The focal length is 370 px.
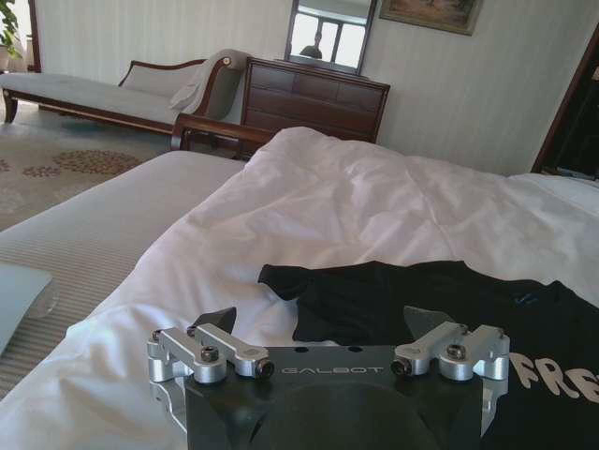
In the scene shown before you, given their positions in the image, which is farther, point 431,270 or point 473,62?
point 473,62

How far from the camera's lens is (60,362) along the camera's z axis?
299mm

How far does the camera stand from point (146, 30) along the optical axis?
10.784 feet

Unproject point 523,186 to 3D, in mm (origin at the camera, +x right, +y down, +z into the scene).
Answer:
(863, -172, 1423)

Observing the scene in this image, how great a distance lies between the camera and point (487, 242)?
771 millimetres

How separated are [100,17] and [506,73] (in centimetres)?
361.6

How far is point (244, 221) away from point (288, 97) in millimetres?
2591

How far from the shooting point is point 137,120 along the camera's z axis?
2.880 metres

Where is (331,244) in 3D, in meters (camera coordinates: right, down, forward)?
(0.054, 0.024, 0.653)

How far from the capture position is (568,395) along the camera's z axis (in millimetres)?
400

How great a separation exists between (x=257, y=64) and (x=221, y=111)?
0.495 meters

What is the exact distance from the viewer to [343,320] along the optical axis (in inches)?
16.55

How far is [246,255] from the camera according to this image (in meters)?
0.502

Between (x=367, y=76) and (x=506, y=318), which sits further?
(x=367, y=76)

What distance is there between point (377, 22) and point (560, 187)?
235.8 centimetres

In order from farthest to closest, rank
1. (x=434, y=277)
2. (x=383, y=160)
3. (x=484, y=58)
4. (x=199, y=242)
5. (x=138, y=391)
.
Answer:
1. (x=484, y=58)
2. (x=383, y=160)
3. (x=434, y=277)
4. (x=199, y=242)
5. (x=138, y=391)

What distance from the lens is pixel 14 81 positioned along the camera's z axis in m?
2.875

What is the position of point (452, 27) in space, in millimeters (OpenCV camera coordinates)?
(1265, -1694, 3060)

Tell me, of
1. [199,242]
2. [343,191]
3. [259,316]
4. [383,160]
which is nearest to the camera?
[259,316]

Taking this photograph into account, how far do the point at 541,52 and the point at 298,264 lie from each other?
358.6 cm

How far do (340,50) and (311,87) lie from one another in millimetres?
573

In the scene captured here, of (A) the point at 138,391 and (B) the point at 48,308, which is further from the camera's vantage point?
(B) the point at 48,308

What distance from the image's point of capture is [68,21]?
331.5 centimetres
